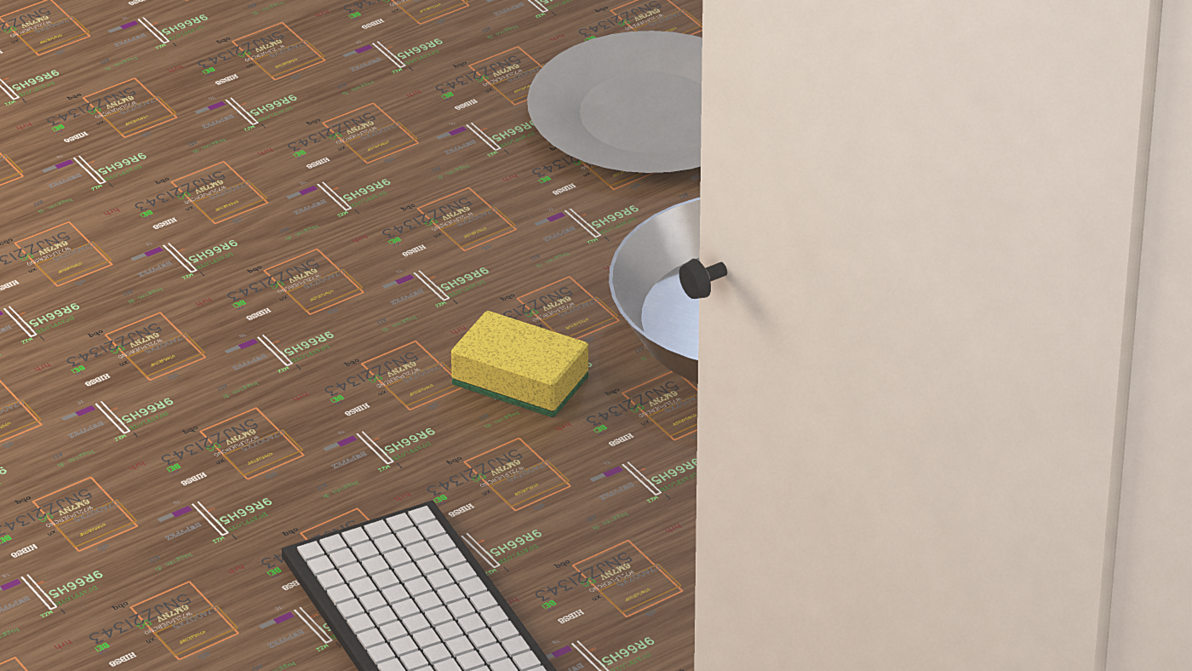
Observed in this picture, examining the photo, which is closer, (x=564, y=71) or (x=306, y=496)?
(x=306, y=496)

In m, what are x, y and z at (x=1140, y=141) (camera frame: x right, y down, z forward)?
(0.308, -0.110, 2.646)

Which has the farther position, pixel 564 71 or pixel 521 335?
pixel 564 71

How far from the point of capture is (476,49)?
4.201m

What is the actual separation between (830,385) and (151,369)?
0.931 m

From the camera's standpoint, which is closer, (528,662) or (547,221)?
(528,662)

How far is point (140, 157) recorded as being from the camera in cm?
407.3

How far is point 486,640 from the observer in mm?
3550

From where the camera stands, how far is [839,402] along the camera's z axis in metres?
3.063

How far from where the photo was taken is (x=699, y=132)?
4093 mm

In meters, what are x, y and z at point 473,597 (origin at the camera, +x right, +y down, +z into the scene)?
(-0.094, 0.201, 3.589)

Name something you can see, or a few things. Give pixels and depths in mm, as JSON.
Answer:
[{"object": "sponge", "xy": [519, 364], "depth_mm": 3785}]

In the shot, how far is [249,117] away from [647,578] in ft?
2.331

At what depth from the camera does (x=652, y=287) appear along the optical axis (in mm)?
3918

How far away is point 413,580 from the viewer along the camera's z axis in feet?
11.827

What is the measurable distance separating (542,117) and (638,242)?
9.00 inches

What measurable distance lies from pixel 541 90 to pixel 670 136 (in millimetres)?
126

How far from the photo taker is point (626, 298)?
12.697ft
